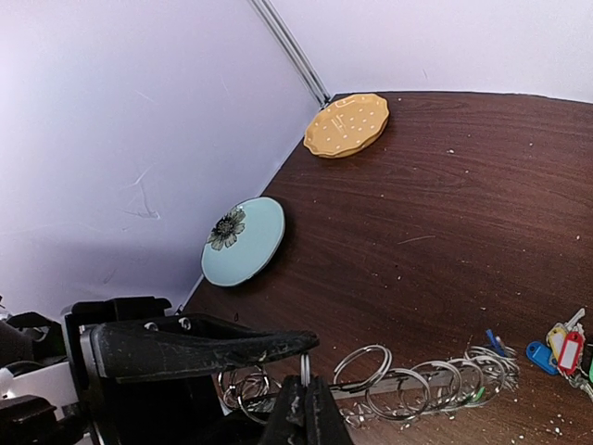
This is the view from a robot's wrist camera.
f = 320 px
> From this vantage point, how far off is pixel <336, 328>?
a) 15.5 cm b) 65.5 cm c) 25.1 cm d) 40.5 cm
d
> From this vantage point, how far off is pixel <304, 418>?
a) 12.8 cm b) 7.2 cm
b
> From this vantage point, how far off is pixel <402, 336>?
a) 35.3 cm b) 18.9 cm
a
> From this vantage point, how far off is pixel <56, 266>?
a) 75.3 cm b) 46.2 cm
b
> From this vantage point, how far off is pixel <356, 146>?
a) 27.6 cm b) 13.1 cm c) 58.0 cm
c
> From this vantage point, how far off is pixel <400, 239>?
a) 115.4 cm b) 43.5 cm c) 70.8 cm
b
